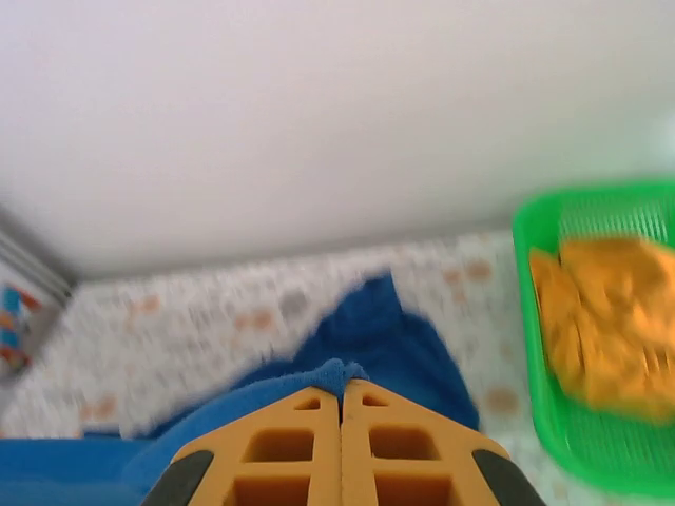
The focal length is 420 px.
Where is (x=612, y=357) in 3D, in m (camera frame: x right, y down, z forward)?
(0.304, 0.117, 0.457)

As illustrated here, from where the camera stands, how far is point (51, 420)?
2.291 ft

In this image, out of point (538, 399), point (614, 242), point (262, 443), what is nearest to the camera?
point (262, 443)

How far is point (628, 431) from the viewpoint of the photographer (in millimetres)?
439

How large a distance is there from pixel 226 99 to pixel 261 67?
0.07 meters

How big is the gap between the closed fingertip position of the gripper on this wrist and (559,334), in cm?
46.5

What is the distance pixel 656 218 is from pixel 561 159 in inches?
5.64

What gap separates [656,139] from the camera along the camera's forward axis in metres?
0.55

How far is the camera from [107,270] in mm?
935

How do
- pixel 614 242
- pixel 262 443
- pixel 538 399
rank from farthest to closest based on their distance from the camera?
pixel 614 242 > pixel 538 399 > pixel 262 443

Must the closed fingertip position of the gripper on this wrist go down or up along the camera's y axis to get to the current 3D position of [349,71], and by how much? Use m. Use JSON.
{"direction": "up", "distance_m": 0.262}

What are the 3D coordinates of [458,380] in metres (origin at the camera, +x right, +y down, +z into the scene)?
(0.149, 0.160, 0.517)

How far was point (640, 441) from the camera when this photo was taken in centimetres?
43.0

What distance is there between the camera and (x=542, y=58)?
0.48 metres

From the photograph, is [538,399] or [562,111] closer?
[538,399]

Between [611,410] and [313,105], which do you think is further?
[313,105]

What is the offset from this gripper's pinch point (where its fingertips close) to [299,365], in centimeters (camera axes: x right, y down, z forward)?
(-5.8, 13.1, 51.2)

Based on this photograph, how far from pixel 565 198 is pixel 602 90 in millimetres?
140

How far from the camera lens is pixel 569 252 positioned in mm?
538

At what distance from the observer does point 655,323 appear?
0.46 meters

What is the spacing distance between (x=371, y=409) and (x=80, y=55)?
0.65m

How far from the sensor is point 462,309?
60.4 cm

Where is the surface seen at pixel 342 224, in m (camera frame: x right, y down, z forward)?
(0.006, -0.050, 0.736)

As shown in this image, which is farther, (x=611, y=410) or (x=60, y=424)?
(x=60, y=424)

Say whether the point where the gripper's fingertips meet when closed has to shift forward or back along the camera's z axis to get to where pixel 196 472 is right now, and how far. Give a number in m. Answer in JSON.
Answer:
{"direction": "back", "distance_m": 0.035}

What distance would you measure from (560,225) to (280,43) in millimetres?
446

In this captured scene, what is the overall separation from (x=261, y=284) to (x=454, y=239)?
1.146 feet
